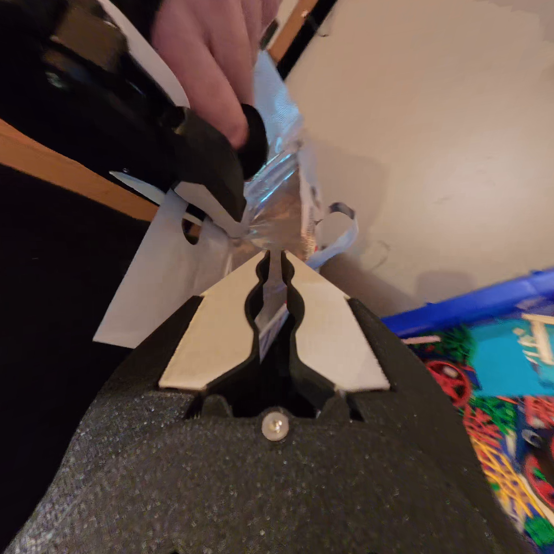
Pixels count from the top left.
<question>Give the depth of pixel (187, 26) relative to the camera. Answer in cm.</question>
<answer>7.7 centimeters</answer>
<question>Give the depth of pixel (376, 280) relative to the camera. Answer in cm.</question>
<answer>30.8 centimeters</answer>
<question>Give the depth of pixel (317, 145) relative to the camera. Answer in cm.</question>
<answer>44.3 centimeters</answer>
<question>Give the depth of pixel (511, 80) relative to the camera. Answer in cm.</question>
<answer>24.9 centimeters</answer>
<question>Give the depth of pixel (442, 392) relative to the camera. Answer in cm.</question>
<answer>6.3 centimeters</answer>
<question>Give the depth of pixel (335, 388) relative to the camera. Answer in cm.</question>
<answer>6.4 centimeters</answer>
